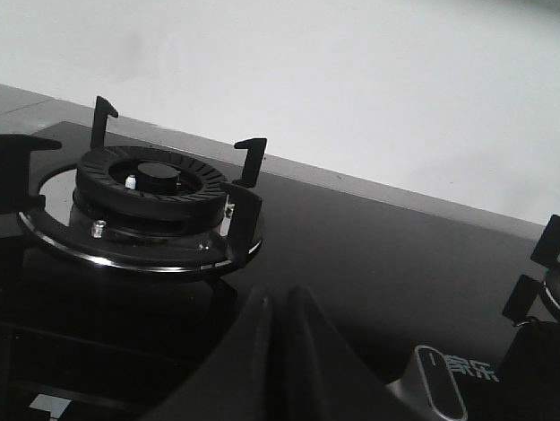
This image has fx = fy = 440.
**Question:** At what distance from the camera does the silver dial at x=435, y=395 appear? A rough figure will do. Answer in a sentence.
**Answer:** Seen from the camera, the silver dial at x=435, y=395 lies at a depth of 182 mm.

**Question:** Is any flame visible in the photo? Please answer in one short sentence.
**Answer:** No flame is visible.

**Question:** For the spot at pixel x=450, y=382 and the spot at pixel x=124, y=194, whose distance to the camera is larger? Answer in a sentence.
**Answer:** From the camera's viewpoint, the farther of the spot at pixel x=450, y=382 and the spot at pixel x=124, y=194 is the spot at pixel x=124, y=194.

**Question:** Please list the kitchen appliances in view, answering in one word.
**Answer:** Stove

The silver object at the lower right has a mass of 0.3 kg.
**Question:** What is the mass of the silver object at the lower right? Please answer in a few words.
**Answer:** 0.3 kg

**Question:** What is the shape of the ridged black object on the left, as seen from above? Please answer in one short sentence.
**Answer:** It is circular.

